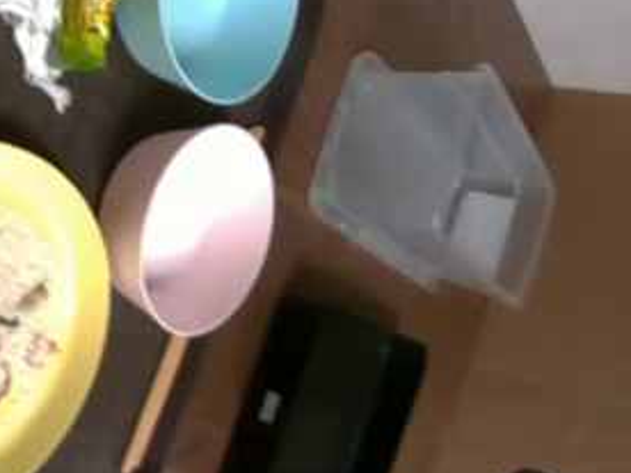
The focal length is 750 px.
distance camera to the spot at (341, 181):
0.62 meters
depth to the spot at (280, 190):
0.55 meters
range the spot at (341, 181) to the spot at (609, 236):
0.59 meters
